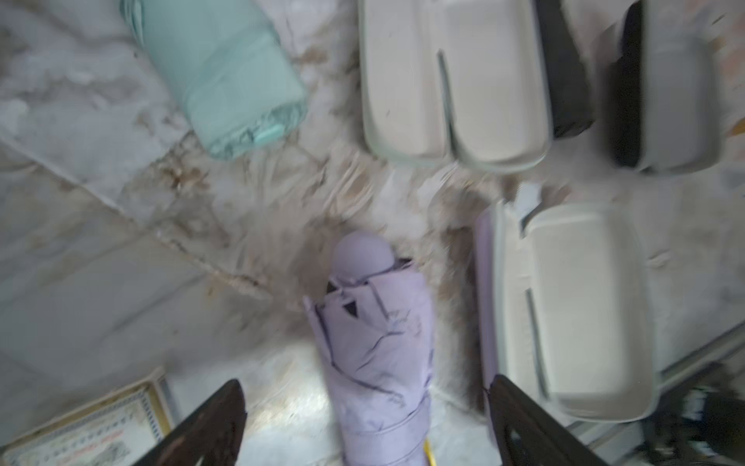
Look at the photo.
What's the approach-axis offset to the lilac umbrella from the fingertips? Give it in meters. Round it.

0.06 m.

